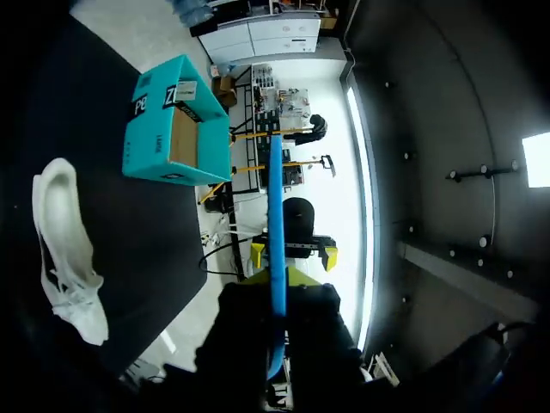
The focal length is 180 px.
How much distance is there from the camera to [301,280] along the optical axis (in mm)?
92

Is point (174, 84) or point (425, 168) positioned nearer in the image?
point (174, 84)

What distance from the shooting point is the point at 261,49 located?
88.56 inches

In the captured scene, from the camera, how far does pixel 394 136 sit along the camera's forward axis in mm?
2816

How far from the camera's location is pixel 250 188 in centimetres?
314.0

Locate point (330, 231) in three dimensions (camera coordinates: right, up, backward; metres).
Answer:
(0.924, -0.533, -3.152)

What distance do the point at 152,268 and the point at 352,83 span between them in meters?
3.868

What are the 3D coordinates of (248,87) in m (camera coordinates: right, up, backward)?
(-0.604, 2.278, -3.042)

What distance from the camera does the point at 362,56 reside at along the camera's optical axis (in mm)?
2454

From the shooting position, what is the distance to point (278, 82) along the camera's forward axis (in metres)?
3.128

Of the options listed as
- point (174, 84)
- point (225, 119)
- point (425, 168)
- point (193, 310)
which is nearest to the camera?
point (174, 84)

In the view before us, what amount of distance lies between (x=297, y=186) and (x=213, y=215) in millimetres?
1494

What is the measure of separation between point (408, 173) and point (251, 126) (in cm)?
303.1

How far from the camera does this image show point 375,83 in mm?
2754

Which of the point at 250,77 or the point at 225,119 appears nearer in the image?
the point at 225,119

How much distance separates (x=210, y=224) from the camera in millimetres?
2470

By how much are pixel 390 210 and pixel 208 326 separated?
11.262 ft

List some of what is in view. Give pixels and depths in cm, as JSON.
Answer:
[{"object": "insole", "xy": [277, 206], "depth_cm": 8.5}]
